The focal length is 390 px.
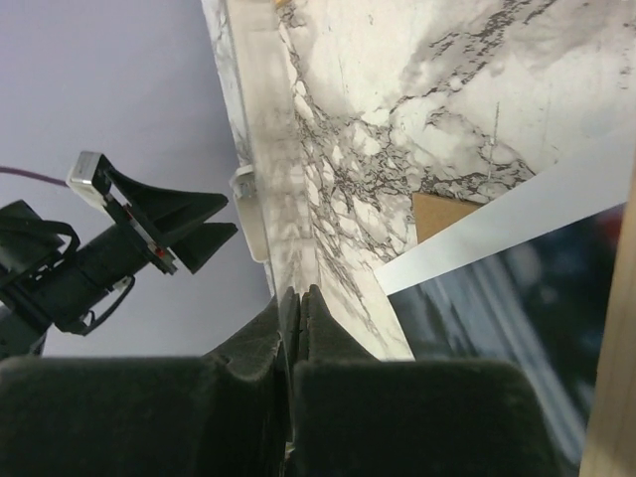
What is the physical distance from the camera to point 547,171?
0.364 ft

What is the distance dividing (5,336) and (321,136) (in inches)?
13.87

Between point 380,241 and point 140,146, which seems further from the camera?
point 140,146

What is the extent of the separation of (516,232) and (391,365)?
0.361 ft

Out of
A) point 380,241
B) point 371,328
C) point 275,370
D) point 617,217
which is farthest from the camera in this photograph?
point 371,328

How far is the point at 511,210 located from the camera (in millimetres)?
126

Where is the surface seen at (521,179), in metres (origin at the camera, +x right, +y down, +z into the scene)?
(0.065, -0.020, 0.126)

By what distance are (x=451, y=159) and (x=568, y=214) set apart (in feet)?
0.181

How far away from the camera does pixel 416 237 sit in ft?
0.605

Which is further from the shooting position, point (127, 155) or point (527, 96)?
point (127, 155)

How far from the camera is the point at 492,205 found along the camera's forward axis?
0.133 m

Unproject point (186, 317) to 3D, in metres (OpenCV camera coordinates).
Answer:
(-0.242, 0.137, 0.697)

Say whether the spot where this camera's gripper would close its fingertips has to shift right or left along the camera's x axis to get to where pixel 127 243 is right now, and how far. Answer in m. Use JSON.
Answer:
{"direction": "left", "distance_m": 0.196}

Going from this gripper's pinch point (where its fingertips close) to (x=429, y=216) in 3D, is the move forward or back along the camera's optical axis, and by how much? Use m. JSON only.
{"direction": "forward", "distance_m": 0.021}

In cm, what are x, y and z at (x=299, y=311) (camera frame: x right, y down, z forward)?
(-0.6, 2.0, 11.2)

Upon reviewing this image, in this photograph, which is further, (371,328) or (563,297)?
(371,328)

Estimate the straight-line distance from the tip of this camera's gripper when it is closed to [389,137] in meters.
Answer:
0.090

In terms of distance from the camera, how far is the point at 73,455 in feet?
0.096

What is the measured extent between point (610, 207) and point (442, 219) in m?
0.069

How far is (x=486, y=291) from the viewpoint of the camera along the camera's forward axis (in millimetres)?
150

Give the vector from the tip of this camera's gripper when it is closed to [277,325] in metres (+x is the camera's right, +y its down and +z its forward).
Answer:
(-0.005, 0.002, -0.050)

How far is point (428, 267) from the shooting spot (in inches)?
7.17

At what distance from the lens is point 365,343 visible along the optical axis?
12.32 inches

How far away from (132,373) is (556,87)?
0.121 m

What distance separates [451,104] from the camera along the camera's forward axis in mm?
144

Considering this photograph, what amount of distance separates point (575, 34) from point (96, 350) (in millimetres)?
749

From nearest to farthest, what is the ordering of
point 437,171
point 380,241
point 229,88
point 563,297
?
1. point 563,297
2. point 437,171
3. point 380,241
4. point 229,88
